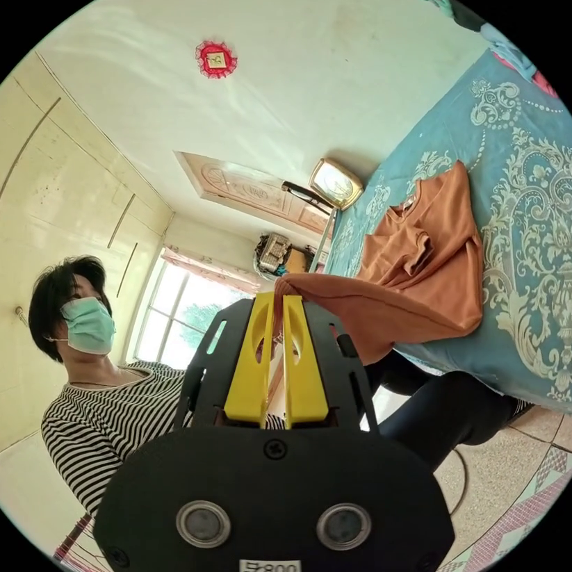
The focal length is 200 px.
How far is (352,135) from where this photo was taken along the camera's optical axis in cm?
106.4

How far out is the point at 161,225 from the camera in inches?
151.30

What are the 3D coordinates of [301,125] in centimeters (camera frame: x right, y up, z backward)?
(12.3, 115.5, -113.7)

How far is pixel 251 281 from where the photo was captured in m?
4.120

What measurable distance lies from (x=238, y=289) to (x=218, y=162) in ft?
8.525

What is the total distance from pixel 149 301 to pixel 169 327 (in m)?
0.831

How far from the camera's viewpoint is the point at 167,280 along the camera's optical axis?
4247 mm

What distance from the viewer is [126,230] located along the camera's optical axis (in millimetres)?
2822

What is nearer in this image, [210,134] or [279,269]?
[210,134]

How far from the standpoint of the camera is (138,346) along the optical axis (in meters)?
4.086

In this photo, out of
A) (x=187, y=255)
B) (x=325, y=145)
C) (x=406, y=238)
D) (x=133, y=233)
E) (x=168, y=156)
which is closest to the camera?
(x=406, y=238)

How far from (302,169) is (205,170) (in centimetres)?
150.3

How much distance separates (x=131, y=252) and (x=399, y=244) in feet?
14.437

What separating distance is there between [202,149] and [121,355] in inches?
193.34

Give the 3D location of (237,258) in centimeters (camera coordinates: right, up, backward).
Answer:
(-105.6, 60.0, -414.5)

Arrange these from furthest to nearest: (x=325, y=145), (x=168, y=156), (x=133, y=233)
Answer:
(x=133, y=233) > (x=168, y=156) > (x=325, y=145)

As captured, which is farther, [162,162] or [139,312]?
[139,312]

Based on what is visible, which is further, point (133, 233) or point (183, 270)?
point (183, 270)

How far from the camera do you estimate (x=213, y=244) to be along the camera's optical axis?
13.502ft

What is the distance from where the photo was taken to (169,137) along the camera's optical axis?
155.1cm

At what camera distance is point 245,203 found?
2990 mm

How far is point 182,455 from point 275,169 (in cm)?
210.9

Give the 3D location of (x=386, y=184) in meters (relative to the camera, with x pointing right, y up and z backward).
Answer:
(0.608, 0.619, -1.013)
